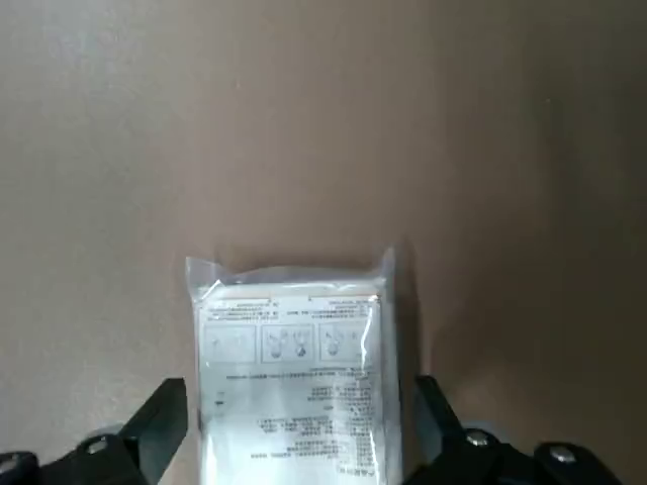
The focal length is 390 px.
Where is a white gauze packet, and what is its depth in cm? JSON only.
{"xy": [292, 394], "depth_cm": 13.9}
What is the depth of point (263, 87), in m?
0.163
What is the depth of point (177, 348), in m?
0.160
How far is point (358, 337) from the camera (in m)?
0.141
